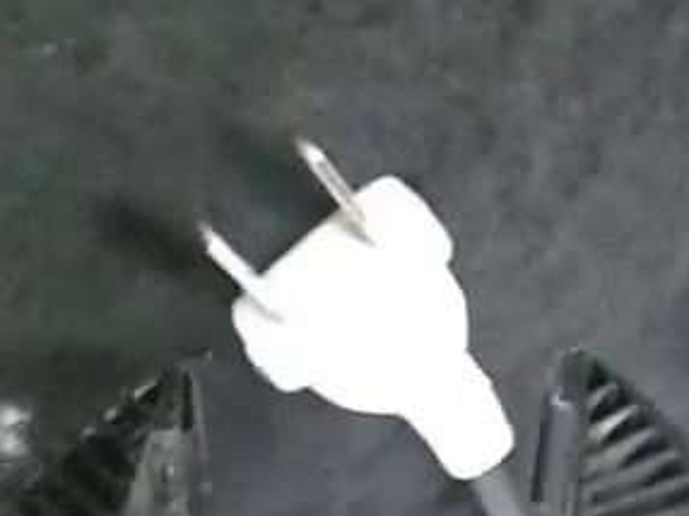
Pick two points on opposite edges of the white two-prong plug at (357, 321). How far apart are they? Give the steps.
Real span ≈ 2.5 cm
Endpoints: (250, 362), (455, 285)
Span in the image = √((455 - 250)² + (362 - 285)²) = 219 px
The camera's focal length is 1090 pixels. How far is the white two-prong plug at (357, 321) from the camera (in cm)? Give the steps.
Distance = focal length × real span / span in the image = 1090 × 2.5 / 219 = 12.4 cm
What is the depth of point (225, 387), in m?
0.131
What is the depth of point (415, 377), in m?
0.125
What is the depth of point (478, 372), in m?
0.135
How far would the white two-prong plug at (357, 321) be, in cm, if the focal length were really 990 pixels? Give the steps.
Distance = focal length × real span / span in the image = 990 × 2.5 / 219 = 11.3 cm
